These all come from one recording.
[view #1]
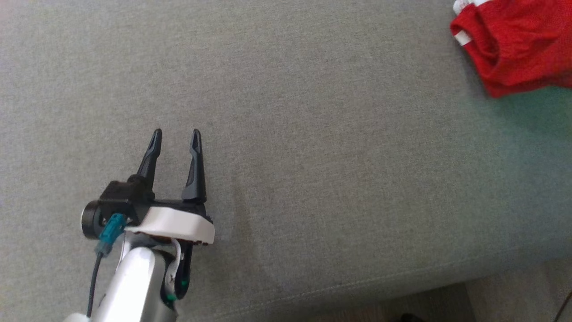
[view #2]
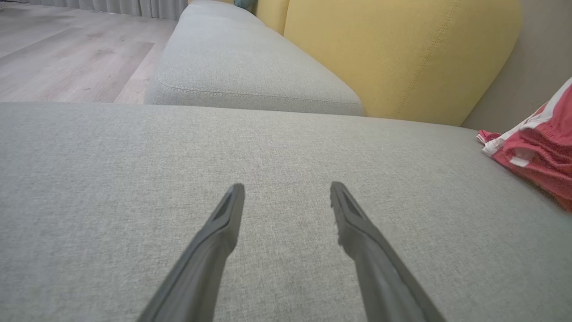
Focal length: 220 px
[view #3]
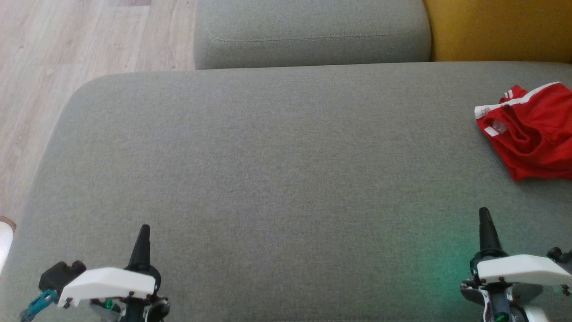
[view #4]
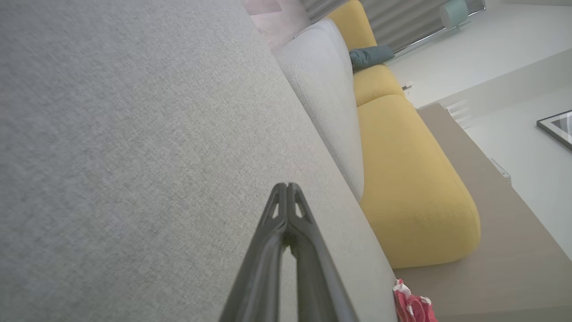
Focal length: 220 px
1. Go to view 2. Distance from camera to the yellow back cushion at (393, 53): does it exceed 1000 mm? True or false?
False
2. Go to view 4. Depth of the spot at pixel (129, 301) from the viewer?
Roughly 112 mm
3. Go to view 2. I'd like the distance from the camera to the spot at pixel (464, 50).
Roughly 490 mm
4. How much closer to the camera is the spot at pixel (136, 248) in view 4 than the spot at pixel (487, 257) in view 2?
58 mm
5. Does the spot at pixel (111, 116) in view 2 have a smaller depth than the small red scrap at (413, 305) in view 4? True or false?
True
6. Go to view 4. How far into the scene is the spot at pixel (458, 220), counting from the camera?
Roughly 687 mm
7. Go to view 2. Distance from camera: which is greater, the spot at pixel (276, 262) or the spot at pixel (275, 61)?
The spot at pixel (275, 61)
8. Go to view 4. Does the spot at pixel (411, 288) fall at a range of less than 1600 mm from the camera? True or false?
True
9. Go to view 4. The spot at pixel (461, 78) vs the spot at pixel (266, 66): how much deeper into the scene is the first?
Roughly 1426 mm
